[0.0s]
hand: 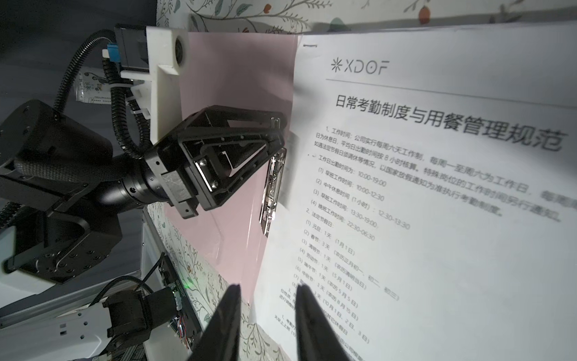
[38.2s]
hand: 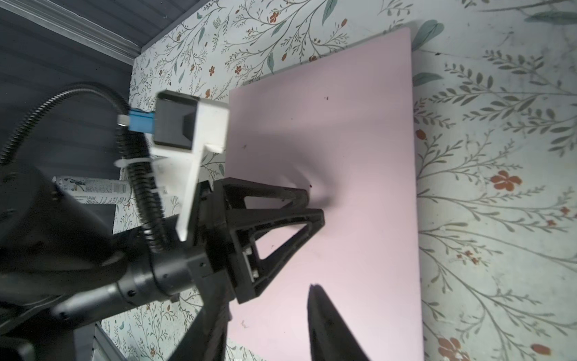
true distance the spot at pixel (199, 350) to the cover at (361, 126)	21.2 cm
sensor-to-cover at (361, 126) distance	22.9 cm
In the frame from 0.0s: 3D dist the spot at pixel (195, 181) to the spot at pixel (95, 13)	49.0 cm
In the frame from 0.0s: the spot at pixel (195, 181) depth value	18.4 cm
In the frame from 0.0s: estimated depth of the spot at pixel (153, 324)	44.8 cm
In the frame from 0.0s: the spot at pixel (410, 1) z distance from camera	14.6 cm
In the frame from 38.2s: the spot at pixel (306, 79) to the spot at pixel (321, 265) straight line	19.3 cm
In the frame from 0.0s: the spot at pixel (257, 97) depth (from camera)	25.4 cm
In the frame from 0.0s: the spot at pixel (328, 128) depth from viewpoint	19.2 cm
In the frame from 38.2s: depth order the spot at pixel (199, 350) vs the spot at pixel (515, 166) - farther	the spot at pixel (515, 166)
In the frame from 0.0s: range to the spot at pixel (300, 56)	19.5 cm
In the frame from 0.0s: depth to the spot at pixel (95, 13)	40.5 cm
